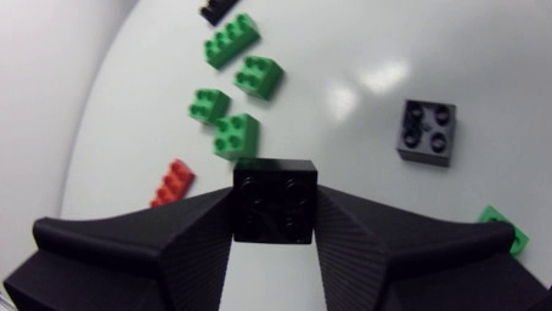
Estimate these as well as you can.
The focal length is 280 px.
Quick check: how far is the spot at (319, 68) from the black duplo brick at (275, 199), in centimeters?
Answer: 14.5 centimeters
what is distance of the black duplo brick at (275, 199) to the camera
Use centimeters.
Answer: 10.2 centimeters
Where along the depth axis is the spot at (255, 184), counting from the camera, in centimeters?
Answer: 10.1 centimeters
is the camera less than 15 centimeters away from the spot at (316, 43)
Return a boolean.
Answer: false
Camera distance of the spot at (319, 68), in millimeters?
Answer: 213 millimeters
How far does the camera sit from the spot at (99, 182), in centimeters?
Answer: 39.5 centimeters
